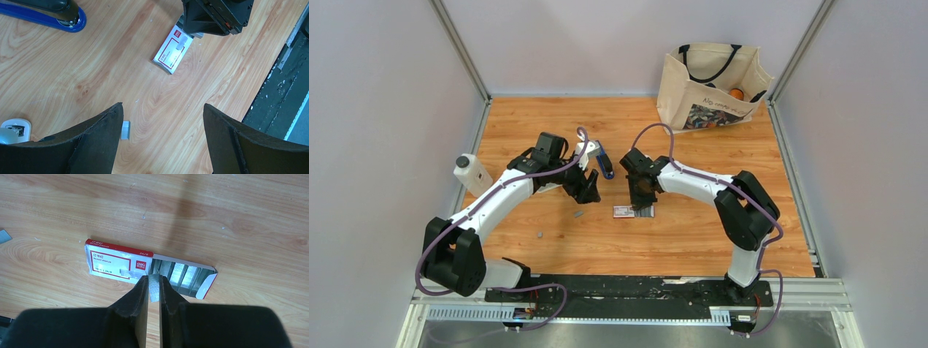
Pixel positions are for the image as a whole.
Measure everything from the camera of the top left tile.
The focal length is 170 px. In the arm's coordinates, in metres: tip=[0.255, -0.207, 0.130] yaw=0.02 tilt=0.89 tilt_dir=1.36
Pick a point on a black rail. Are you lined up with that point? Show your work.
Black rail: at (285, 69)
Where the gripper would land if lowered vertically: (141, 95)
Offset right in the image ≈ 0.310 m
Offset up in the image ≈ 0.051 m
Image right, in the arm's axes = (cos(yaw), sin(yaw)) = (cos(0.02), sin(0.02)) = (1.000, 0.020)
Image up, in the arm's axes = (-sin(yaw), cos(yaw)) = (-0.020, 1.000)
Move = offset right · image right + offset up · image up = 0.310 · (1.000, 0.020) + 0.051 · (-0.020, 1.000) = (0.309, 0.057) m
New position = tip + move = (0.255, -0.207) + (0.309, 0.057) = (0.564, -0.150) m
Distance to move = √(0.309² + 0.057²) = 0.314 m
Lined up (within 0.02 m)? 0.314 ≥ 0.02, so no
